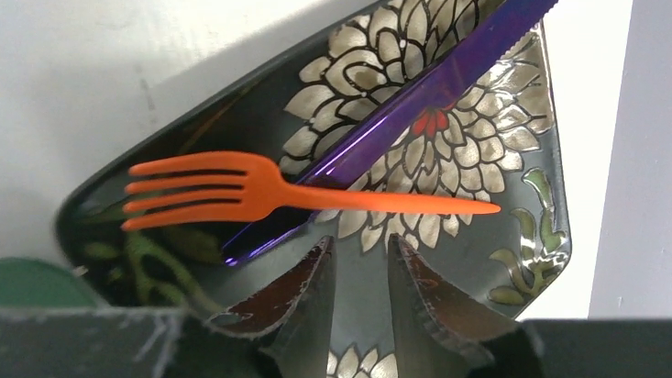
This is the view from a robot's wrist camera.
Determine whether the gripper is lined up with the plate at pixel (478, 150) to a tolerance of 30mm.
no
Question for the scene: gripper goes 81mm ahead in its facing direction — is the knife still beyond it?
no
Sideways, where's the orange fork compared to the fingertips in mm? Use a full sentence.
The lateral move that lines the hand up with the orange fork is 36mm to the left.
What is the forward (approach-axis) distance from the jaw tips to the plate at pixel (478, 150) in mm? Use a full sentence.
The along-axis distance from the fingertips to the plate at pixel (478, 150) works out to 61mm.
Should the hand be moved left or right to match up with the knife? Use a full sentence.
Horizontally, the knife is offset from the gripper to the right.
